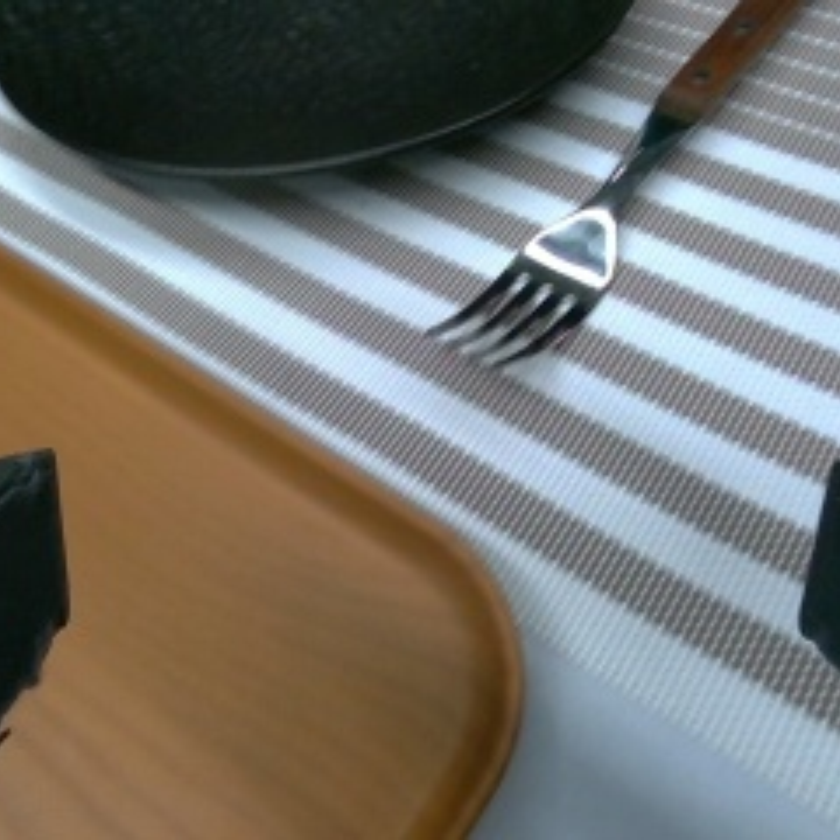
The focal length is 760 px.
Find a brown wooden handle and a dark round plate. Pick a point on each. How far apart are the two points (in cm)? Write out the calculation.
Brown wooden handle: at (705, 78), depth ≈ 20.4 cm
Dark round plate: at (215, 89), depth ≈ 23.0 cm
Difference in the image plane ≈ 13.7 cm
Depth difference = 23.0 - 20.4 = 2.6 cm
Distance = sqrt(difference in the image plane^2 + depth difference^2) = sqrt(13.7^2 + 2.6^2) = 13.9 cm
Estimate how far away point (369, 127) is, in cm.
19.9
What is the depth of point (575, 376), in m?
0.176
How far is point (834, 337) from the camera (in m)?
0.173
